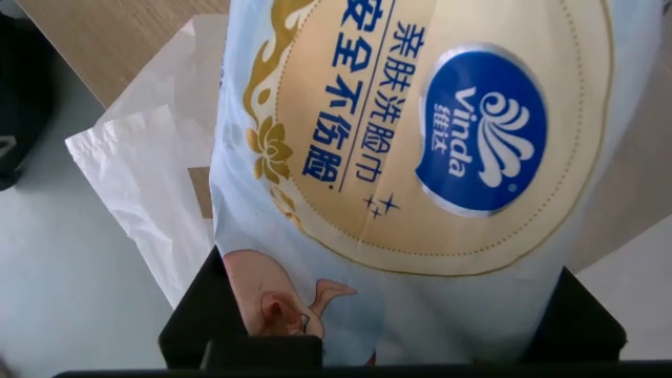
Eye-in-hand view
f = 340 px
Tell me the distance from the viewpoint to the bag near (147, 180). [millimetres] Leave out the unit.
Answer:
142
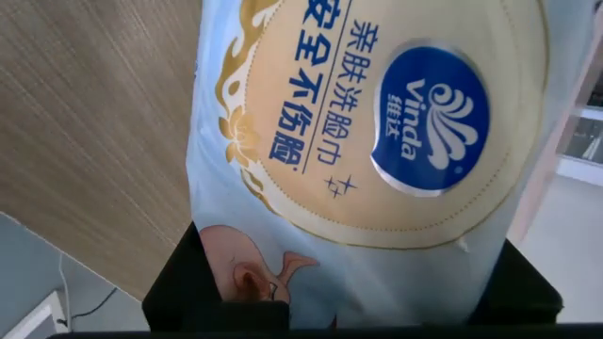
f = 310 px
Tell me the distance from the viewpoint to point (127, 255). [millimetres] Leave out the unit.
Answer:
282
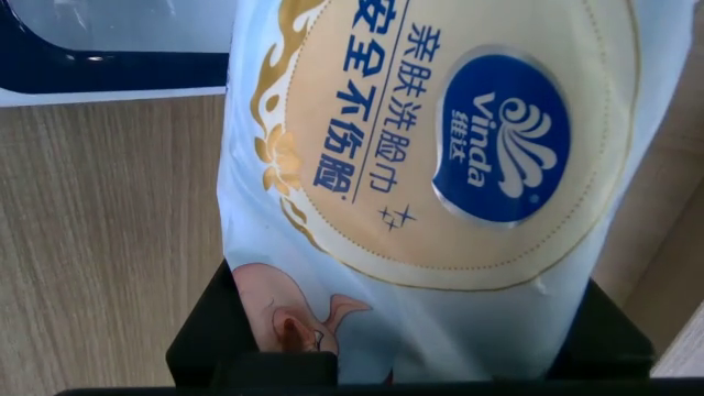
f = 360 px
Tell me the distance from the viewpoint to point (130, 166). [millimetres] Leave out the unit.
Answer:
178
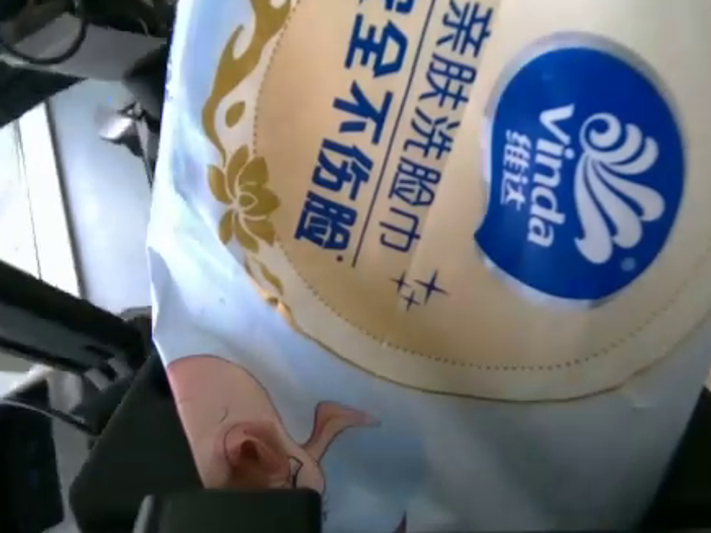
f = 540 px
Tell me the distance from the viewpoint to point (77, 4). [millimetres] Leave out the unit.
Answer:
354
